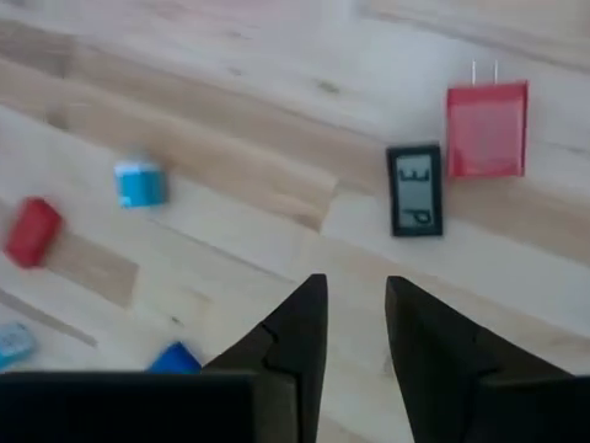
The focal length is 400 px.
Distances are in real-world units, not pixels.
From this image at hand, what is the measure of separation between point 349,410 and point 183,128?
0.867ft

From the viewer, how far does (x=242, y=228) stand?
325mm

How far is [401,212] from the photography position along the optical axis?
0.270m

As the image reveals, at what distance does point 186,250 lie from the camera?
0.345 m

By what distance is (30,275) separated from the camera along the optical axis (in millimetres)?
408

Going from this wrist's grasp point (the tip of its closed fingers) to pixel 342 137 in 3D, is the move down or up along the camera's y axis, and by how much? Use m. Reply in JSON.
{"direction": "up", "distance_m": 0.081}

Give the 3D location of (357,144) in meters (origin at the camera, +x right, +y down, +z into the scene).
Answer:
(0.046, -0.056, 0.288)

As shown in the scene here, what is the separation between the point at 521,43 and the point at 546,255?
0.457ft

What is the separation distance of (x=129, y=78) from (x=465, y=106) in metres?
0.271

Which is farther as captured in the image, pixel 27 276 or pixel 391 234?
pixel 27 276

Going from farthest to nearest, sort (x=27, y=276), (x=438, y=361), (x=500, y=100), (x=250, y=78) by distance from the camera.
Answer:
(x=27, y=276)
(x=250, y=78)
(x=500, y=100)
(x=438, y=361)

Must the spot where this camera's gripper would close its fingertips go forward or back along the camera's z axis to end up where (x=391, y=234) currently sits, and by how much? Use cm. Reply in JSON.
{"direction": "forward", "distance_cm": 17.8}

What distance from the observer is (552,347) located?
0.260 meters

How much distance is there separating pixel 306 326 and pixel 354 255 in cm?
22.8

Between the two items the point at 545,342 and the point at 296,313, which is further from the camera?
the point at 545,342

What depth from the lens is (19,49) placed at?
0.379 m

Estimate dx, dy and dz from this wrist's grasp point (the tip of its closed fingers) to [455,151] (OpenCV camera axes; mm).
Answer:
(82, -62, 131)

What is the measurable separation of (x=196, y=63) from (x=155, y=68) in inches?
1.50

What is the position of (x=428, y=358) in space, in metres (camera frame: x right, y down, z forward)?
(0.025, 0.026, 0.073)

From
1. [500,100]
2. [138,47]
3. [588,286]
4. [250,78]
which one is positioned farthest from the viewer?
[138,47]

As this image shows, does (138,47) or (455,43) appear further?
(138,47)

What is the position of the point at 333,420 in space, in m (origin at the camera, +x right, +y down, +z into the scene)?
(0.032, 0.161, 0.319)

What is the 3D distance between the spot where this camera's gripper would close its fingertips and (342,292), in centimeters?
20.0

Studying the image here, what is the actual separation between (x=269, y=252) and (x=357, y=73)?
0.494ft

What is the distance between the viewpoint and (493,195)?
0.261 m

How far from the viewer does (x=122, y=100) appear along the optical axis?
1.144 ft

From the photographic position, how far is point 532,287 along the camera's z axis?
0.260 m
